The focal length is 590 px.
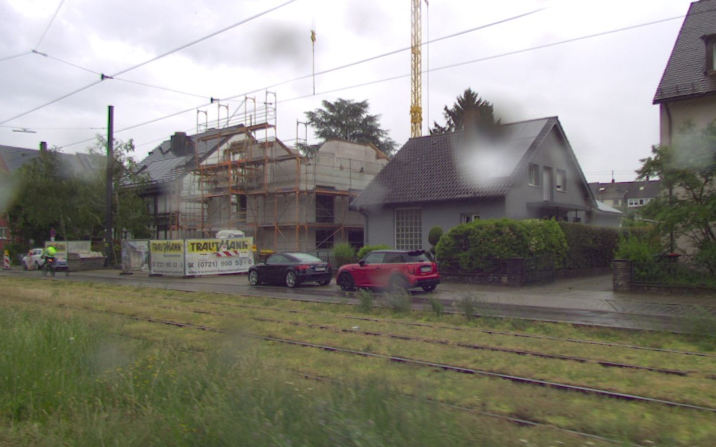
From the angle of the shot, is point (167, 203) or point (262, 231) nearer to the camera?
point (262, 231)

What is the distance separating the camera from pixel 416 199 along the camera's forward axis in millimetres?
29765

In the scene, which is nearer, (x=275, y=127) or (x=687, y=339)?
(x=687, y=339)

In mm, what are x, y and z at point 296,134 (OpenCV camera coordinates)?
(-3615, -5137, 35733)

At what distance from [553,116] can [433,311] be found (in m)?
20.9

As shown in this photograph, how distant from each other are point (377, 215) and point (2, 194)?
141ft

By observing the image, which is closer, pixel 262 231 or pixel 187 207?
pixel 262 231

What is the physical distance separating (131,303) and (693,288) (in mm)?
16157

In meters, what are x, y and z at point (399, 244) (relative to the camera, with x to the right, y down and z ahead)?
(2.20, 1.06, 31.39)

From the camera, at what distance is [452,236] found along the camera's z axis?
23.4 metres

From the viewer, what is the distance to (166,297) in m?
18.8

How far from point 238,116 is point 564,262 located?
23158 millimetres

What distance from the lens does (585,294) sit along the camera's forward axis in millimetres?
17684

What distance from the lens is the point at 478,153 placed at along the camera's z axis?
30536 mm

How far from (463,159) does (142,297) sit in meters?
17.8

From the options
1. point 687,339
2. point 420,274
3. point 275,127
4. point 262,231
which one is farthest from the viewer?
point 262,231

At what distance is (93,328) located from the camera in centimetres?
1163

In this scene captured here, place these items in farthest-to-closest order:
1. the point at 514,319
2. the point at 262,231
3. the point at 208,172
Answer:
the point at 208,172
the point at 262,231
the point at 514,319

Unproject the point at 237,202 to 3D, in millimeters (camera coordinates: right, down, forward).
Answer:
(-9185, -1608, 46248)

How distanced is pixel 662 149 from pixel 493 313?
10441mm

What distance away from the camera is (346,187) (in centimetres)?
4049

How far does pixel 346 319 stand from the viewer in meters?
12.6

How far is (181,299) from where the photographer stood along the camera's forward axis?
60.2ft
